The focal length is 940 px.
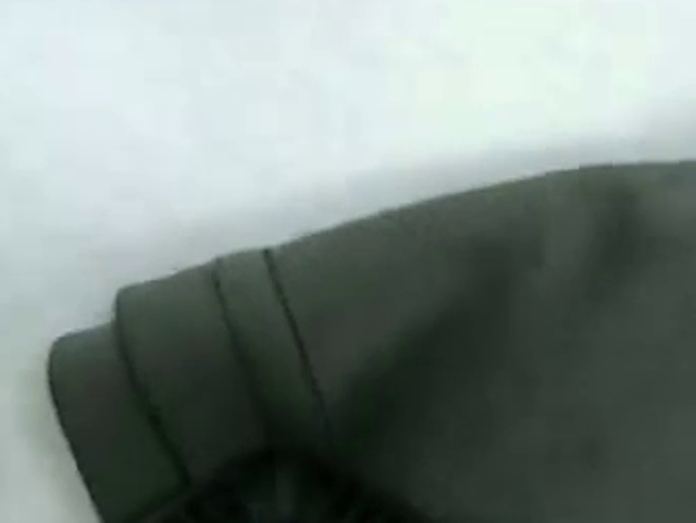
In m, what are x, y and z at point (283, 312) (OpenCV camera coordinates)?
(-0.008, 0.006, 0.110)

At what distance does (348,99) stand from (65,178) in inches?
1.35

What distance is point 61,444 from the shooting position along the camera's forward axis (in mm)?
121

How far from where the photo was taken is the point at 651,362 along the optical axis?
0.111m

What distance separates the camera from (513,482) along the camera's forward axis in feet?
0.377

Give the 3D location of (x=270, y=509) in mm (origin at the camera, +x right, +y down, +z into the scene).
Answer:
(-9, 30, 113)

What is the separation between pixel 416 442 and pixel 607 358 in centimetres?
2.5

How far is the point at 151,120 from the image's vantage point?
11.0 centimetres

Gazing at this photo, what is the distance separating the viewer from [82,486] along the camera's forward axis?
4.81 inches

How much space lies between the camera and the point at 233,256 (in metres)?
0.111

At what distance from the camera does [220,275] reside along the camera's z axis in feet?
0.362

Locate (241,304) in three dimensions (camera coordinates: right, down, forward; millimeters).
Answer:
(-12, 5, 110)

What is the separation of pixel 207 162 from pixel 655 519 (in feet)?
0.229

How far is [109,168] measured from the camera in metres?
0.111

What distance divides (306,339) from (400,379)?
0.040 ft

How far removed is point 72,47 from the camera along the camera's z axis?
109mm

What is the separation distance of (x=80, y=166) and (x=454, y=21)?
4.6 cm

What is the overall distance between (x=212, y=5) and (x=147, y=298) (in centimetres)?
3.4
